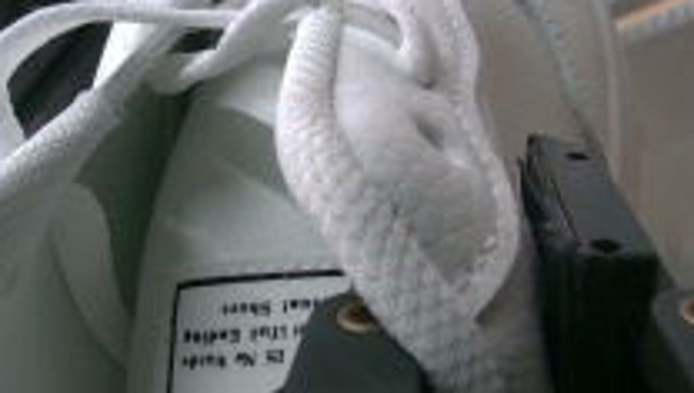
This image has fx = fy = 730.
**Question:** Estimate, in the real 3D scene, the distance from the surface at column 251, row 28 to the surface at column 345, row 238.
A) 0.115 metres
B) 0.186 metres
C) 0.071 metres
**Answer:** C) 0.071 metres

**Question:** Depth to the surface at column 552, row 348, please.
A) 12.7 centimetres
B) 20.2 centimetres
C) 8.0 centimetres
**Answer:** C) 8.0 centimetres

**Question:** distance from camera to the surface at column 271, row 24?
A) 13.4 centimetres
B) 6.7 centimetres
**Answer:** A) 13.4 centimetres

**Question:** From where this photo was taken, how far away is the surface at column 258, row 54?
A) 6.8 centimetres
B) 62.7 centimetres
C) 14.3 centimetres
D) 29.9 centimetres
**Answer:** C) 14.3 centimetres

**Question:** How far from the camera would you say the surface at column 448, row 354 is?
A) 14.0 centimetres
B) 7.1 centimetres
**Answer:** B) 7.1 centimetres

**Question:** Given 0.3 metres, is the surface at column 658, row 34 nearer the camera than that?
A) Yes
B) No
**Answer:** B) No

